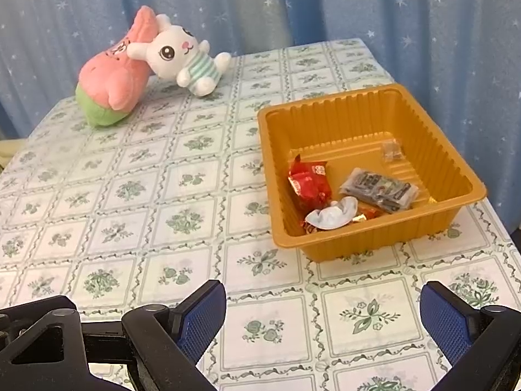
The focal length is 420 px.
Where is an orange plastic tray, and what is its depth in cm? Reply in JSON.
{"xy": [344, 129], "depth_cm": 58.6}
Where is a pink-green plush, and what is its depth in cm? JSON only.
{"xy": [111, 85], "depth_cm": 65.6}
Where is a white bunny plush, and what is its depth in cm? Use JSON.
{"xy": [175, 55], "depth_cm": 69.9}
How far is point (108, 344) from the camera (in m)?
0.080
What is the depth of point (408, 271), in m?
0.402
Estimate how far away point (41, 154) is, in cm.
68.7
